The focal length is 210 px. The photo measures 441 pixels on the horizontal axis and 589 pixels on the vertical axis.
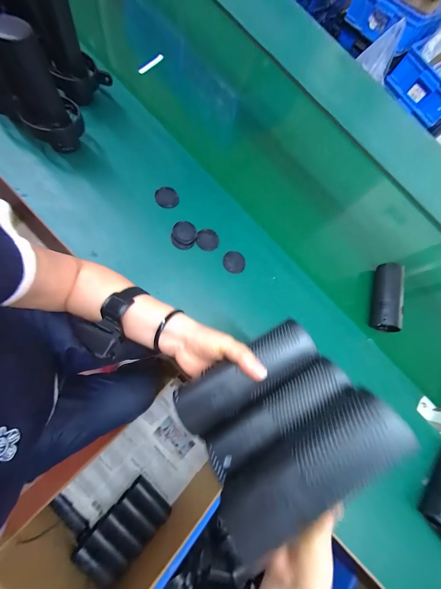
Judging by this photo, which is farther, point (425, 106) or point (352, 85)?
point (425, 106)

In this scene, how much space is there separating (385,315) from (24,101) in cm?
83.5

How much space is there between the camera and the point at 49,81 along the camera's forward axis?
0.34m

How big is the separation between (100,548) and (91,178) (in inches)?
44.49

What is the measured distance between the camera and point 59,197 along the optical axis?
43.0 centimetres

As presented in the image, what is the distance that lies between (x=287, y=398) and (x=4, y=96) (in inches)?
27.50

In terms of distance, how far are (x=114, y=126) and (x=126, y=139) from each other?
0.05 meters

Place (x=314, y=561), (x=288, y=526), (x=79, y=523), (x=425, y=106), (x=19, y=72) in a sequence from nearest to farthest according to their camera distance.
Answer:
(x=288, y=526) < (x=314, y=561) < (x=19, y=72) < (x=79, y=523) < (x=425, y=106)

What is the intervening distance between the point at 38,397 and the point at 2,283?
258 millimetres

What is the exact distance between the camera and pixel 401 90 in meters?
1.33

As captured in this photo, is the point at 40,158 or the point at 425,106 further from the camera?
the point at 425,106

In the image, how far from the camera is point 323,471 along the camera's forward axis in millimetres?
164

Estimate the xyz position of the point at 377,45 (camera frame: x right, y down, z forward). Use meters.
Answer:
(0.805, -1.274, 1.079)

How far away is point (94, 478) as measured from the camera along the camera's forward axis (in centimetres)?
79.0

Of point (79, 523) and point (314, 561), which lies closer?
point (314, 561)

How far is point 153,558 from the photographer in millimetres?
699

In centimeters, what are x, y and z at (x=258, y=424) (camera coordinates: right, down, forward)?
(4.0, 13.7, 22.2)

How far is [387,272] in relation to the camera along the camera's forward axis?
0.51 metres

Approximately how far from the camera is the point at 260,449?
20.3cm

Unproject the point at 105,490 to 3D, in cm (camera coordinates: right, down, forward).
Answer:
(-42.8, 72.9, 78.5)

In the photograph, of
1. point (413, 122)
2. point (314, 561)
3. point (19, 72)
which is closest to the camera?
point (314, 561)

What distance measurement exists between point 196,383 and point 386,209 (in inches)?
74.89

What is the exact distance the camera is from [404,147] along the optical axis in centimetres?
106.3
